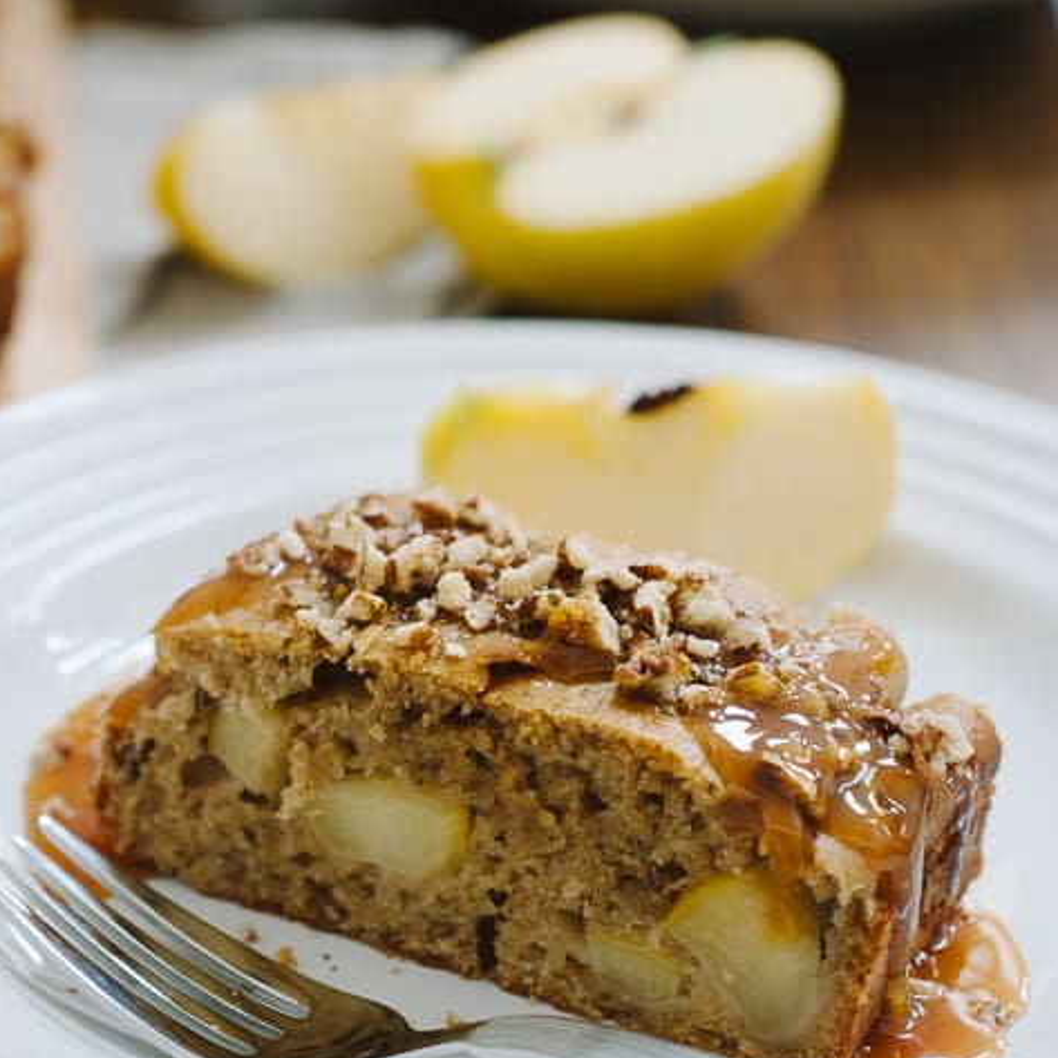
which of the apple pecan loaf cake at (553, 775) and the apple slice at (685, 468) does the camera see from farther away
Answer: The apple slice
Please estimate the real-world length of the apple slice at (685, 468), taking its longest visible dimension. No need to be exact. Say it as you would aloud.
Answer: Seven centimetres
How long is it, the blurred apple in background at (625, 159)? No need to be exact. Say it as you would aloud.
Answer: Seven centimetres
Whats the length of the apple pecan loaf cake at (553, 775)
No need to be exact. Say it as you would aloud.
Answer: Ten centimetres
